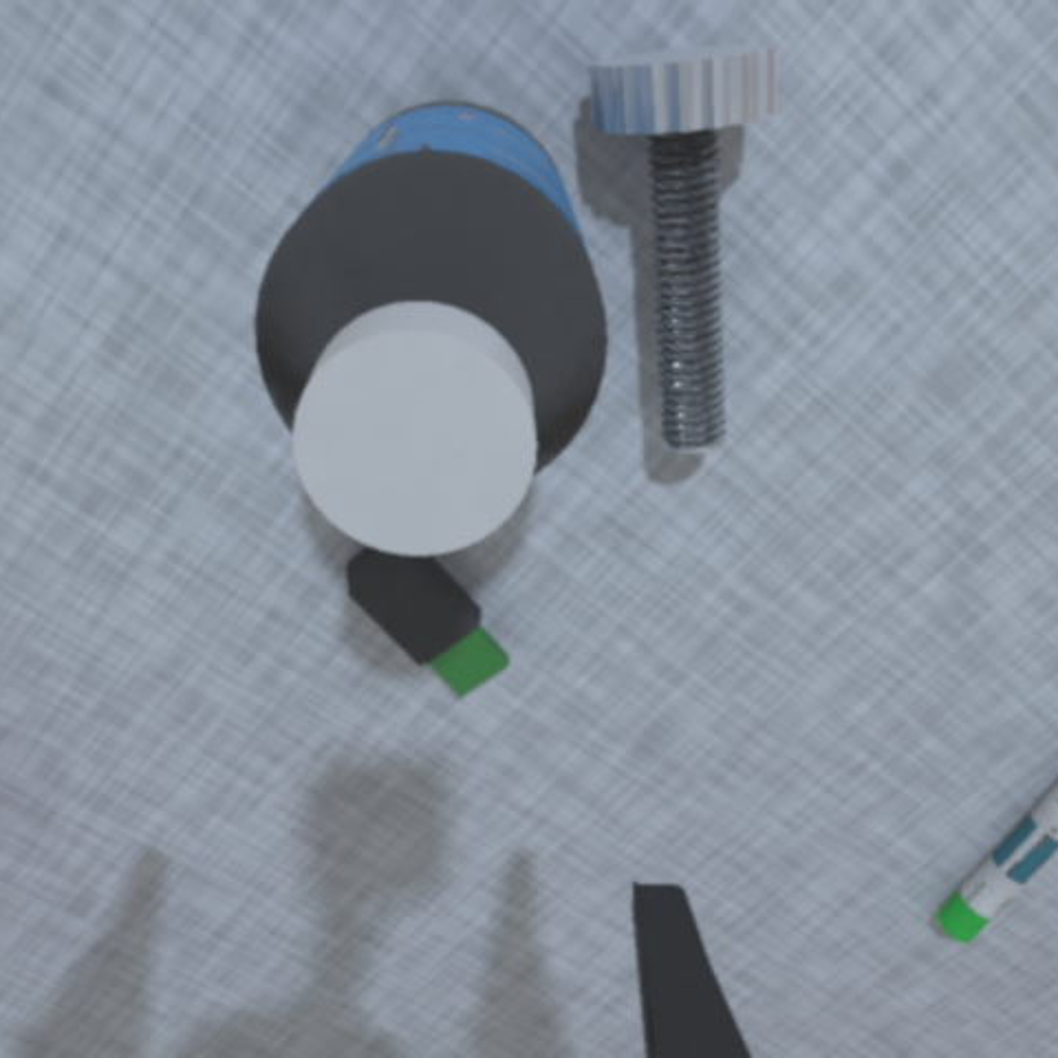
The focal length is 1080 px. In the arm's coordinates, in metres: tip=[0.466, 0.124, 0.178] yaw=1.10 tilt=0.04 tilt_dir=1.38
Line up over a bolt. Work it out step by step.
Bolt: at (686, 208)
Going straight down, the gripper lands at: (390, 465)
Gap right in the picture ≈ 0.070 m
Gap up in the picture ≈ 0.069 m
Picture right, in the arm's axes = (cos(yaw), sin(yaw)) = (cos(1.10), sin(1.10)) = (0.454, 0.891)
Picture up, in the arm's axes = (-sin(yaw), cos(yaw)) = (-0.891, 0.454)
Move = gap right × picture right + gap up × picture up = 0.070 × (0.454, 0.891) + 0.069 × (-0.891, 0.454) = (-0.030, 0.094) m
Target = tip + move = (0.466, 0.124) + (-0.030, 0.094) = (0.436, 0.218) m
Distance to move = √((-0.030)² + 0.094²) = 0.099 m
Already lined up (within 0.02 m)? 0.099 ≥ 0.02, so no
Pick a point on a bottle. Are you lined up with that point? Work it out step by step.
Bottle: at (428, 355)
Going straight down, the gripper lands at: (390, 465)
Gap right in the picture ≈ 0.021 m
Gap up in the picture ≈ 0.073 m
Picture right, in the arm's axes = (cos(yaw), sin(yaw)) = (cos(1.10), sin(1.10)) = (0.454, 0.891)
Picture up, in the arm's axes = (-sin(yaw), cos(yaw)) = (-0.891, 0.454)
Move = gap right × picture right + gap up × picture up = 0.021 × (0.454, 0.891) + 0.073 × (-0.891, 0.454) = (-0.056, 0.052) m
Target = tip + move = (0.466, 0.124) + (-0.056, 0.052) = (0.410, 0.176) m
Distance to move = √((-0.056)² + 0.052²) = 0.076 m
Lined up (within 0.02 m)? 0.076 ≥ 0.02, so no
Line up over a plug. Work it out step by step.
Plug: at (426, 616)
Going straight down, the gripper lands at: (390, 465)
Gap right in the picture ≈ 0.009 m
Gap up in the picture ≈ -0.039 m
Picture right, in the arm's axes = (cos(yaw), sin(yaw)) = (cos(1.10), sin(1.10)) = (0.454, 0.891)
Picture up, in the arm's axes = (-sin(yaw), cos(yaw)) = (-0.891, 0.454)
Move = gap right × picture right + gap up × picture up = 0.009 × (0.454, 0.891) + (-0.039) × (-0.891, 0.454) = (0.039, -0.010) m
Target = tip + move = (0.466, 0.124) + (0.039, -0.010) = (0.505, 0.114) m
Distance to move = √(0.039² + (-0.010)²) = 0.040 m
Already lined up (within 0.02 m)? 0.040 ≥ 0.02, so no
